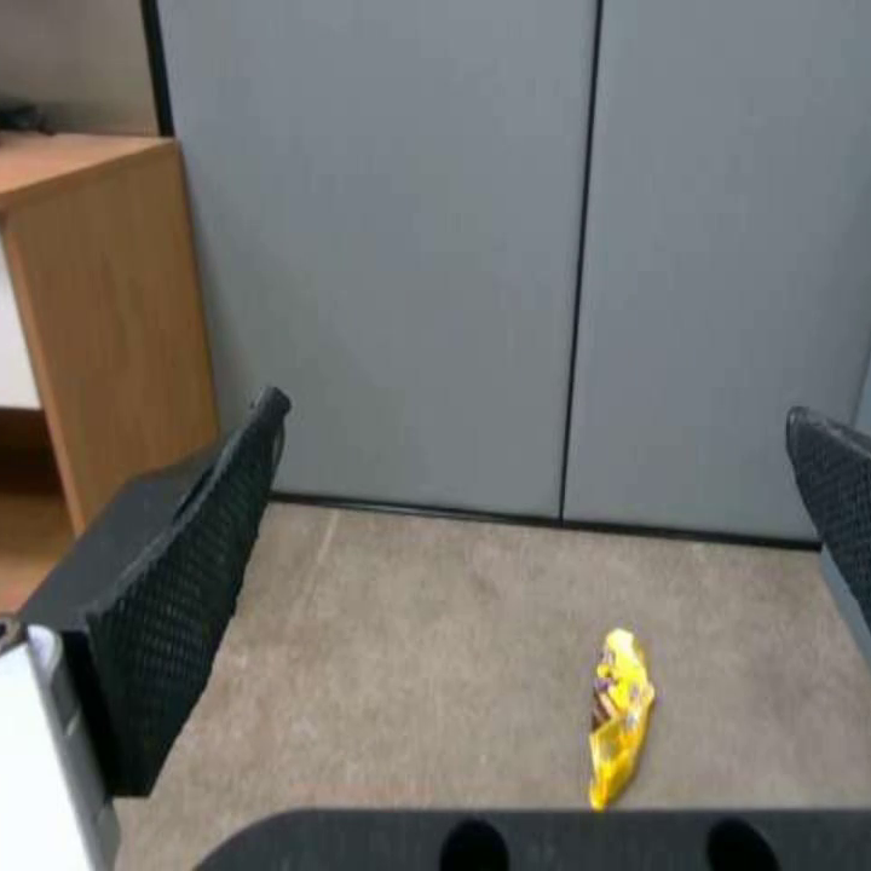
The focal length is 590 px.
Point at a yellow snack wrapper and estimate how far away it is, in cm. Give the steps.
Pixel: (623, 691)
Opposite edges: (592, 718), (647, 722)
Size in the image = √((647 - 592)² + (722 - 718)²) = 55 px
True size ≈ 6.1 cm
Distance = focal length · true size / size in the image = 590 · 6.1 / 55 = 65.4 cm
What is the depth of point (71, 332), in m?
0.605
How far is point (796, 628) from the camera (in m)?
0.815
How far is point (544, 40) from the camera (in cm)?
73.1
